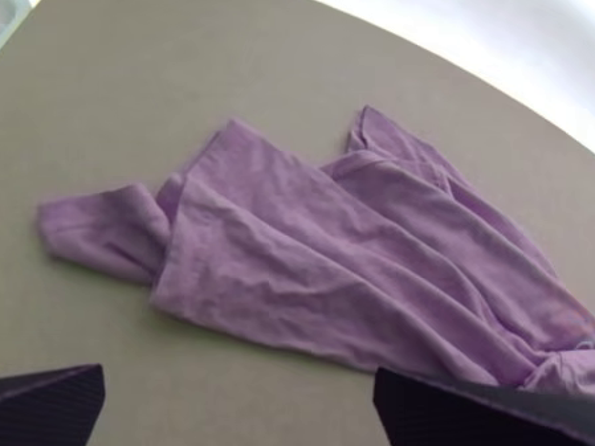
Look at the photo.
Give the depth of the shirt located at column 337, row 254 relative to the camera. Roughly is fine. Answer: 0.32 m
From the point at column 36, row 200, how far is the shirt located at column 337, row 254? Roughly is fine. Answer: 0.21 m
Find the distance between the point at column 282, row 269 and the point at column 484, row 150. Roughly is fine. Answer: 0.28 m
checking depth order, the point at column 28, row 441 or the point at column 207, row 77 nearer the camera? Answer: the point at column 28, row 441
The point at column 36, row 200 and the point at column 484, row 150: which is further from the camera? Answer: the point at column 484, row 150
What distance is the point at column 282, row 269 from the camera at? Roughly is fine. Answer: 0.29 m
